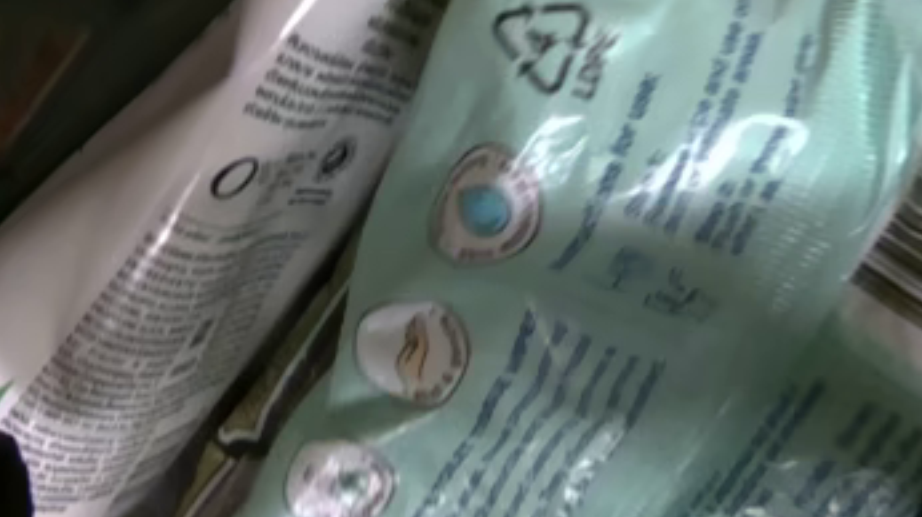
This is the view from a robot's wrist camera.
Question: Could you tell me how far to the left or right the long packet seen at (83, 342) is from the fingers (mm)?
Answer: That's 45 mm left.

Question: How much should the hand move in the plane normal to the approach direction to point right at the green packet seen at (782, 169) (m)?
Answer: You'd move 0.03 m right and 0.04 m up.

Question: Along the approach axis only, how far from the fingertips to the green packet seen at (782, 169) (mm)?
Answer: It's 6 mm.

